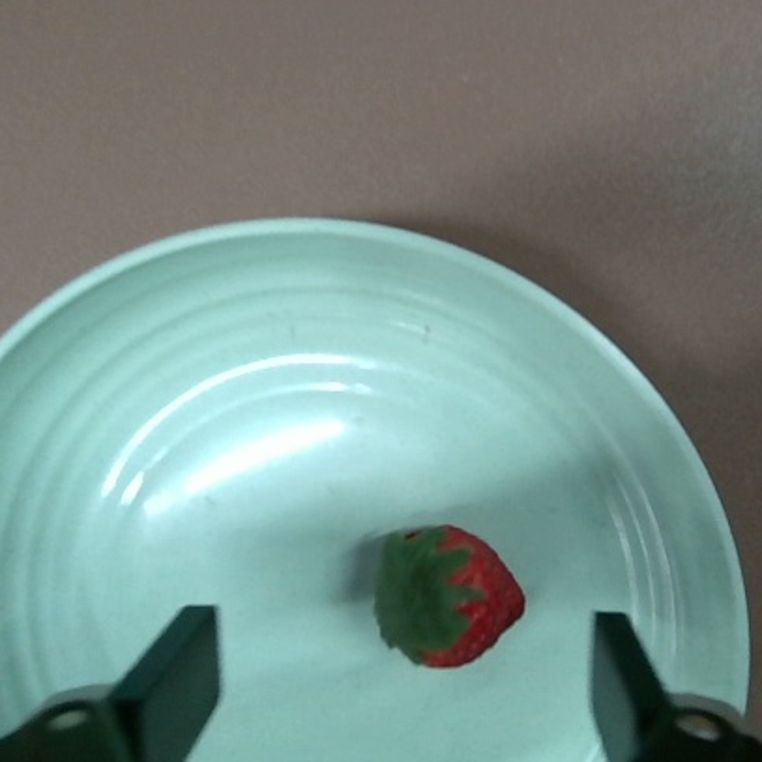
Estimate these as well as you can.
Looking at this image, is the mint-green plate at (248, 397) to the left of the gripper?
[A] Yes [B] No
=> [A] Yes
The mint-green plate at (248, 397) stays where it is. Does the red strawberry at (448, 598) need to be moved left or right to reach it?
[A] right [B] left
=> [B] left
